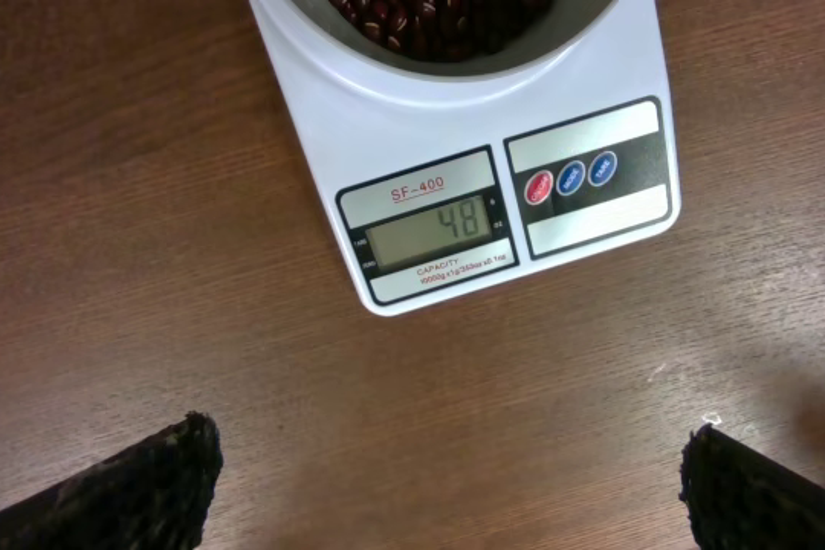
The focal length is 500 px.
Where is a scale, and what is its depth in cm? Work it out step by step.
Pixel: (492, 161)
Opposite edges: (309, 162), (663, 56)
Apparent span = √((663 - 309)² + (162 - 56)²) = 370 px
Real span ≈ 15.2 cm
Depth = focal length × real span / apparent span = 500 × 15.2 / 370 = 20.5 cm
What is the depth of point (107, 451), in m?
0.249
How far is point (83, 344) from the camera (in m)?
0.235
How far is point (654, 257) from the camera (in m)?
0.249
